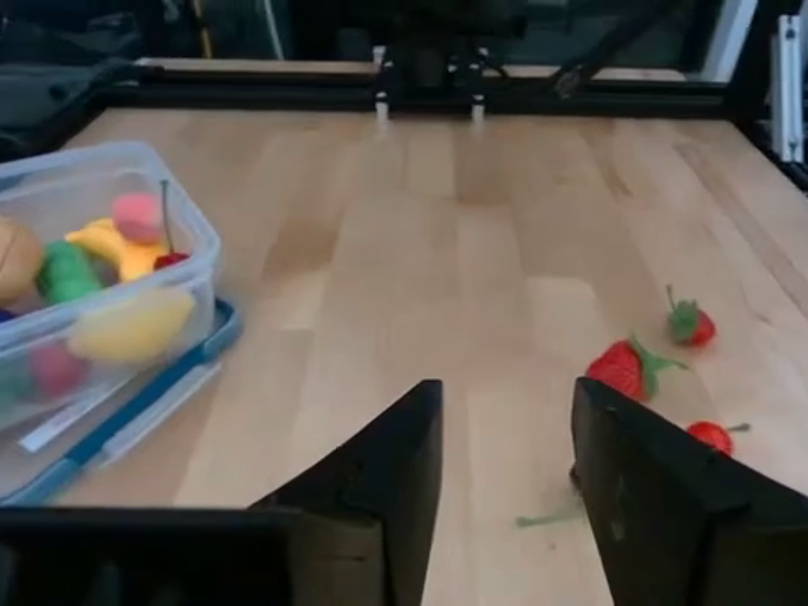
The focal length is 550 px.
left shift needed to align gripper with the yellow banana @ x=117, y=250? (yes/no) Answer: Yes
By how much should the gripper move forward to bring its tips level with the yellow lemon @ x=136, y=323? Answer: Around 0.157 m
gripper to the yellow lemon @ x=136, y=323: go left or go right? Answer: Left
Along the gripper's pointing direction, how far is the fingertip plane from the yellow banana @ x=117, y=250? Answer: Around 0.223 m
